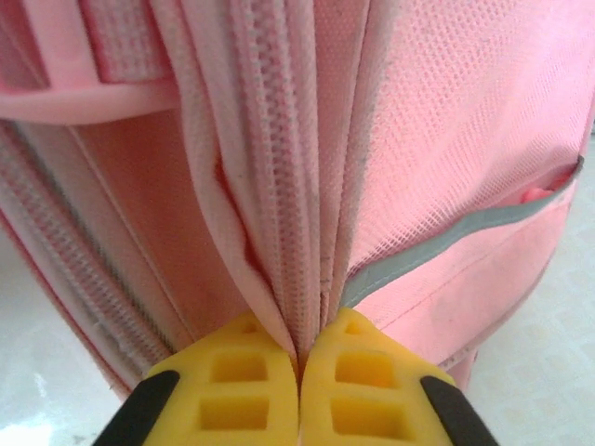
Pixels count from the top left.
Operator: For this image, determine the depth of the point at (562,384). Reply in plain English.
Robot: Close to 56.0 centimeters.
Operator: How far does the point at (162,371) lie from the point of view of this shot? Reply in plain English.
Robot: Roughly 6.5 centimeters from the viewpoint.
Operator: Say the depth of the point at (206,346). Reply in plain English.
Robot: 7.4 centimeters from the camera.
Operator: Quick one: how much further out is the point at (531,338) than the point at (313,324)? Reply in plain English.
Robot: Depth difference is 51.6 centimeters.
